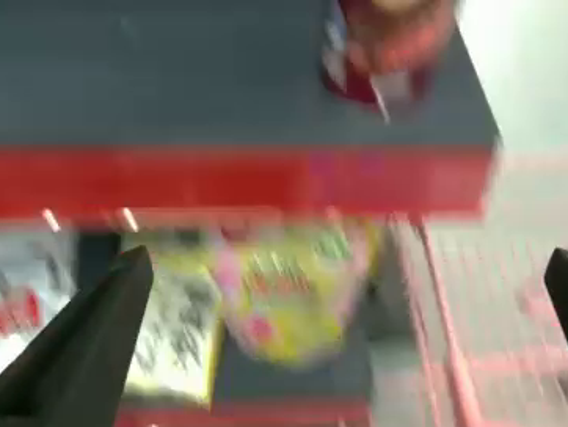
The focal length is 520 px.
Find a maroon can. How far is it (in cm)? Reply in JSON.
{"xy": [388, 33], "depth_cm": 24.8}
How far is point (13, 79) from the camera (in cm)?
28.5
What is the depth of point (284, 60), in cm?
31.0
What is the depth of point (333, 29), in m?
0.26
